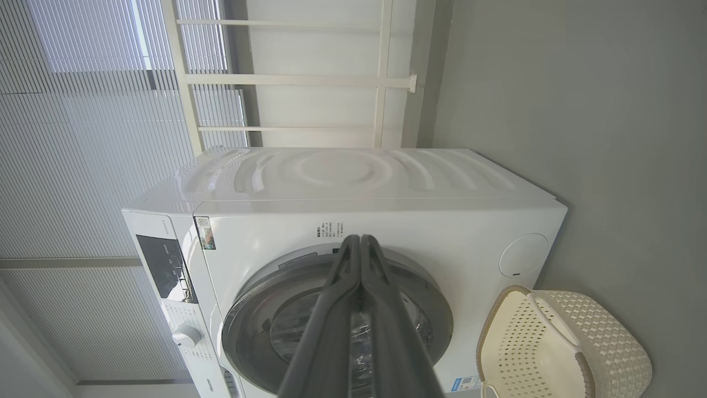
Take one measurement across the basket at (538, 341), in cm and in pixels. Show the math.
Real size ≈ 26.5 cm
Edge pixels: (479, 341), (637, 341)
Size in pixels = 637 − 479 = 158 px
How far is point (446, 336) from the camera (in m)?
0.51
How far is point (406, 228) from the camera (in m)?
0.46
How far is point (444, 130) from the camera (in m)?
1.03
